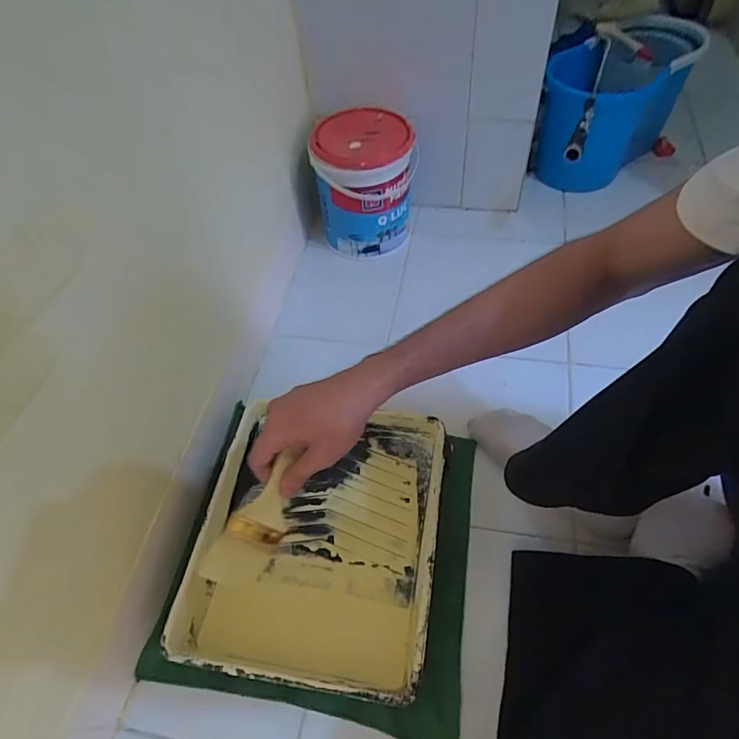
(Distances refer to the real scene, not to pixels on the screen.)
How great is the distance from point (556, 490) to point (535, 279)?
0.22m

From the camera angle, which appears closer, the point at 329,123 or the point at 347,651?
the point at 347,651

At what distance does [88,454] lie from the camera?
591mm

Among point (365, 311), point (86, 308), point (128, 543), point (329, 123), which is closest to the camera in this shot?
point (86, 308)

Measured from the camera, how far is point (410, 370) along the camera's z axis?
421 mm

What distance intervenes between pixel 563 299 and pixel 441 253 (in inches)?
25.82

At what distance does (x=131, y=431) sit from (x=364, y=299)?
0.53 meters

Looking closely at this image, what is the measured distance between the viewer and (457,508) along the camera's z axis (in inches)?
24.93

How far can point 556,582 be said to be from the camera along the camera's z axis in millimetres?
535

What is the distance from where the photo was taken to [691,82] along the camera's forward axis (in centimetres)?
109.2

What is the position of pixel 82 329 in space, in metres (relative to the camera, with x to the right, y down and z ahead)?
(-0.311, -0.040, 0.530)

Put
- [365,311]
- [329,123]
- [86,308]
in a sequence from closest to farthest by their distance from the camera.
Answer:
[86,308] → [329,123] → [365,311]

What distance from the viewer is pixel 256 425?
2.273 ft

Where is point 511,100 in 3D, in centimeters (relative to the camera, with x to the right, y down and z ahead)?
(31.5, -58.5, 112.8)

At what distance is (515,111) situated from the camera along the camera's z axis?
1.16 m

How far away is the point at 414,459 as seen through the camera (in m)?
0.64

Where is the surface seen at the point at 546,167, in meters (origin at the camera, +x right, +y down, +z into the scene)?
(0.355, -0.396, 1.004)

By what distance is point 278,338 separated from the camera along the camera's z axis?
32.77 inches

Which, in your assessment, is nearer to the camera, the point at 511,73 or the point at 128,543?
the point at 128,543

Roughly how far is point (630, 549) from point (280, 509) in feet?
1.46

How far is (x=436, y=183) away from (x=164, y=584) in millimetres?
857

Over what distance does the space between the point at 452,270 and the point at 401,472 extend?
1.874 feet

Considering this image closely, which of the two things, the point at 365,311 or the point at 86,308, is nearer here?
the point at 86,308
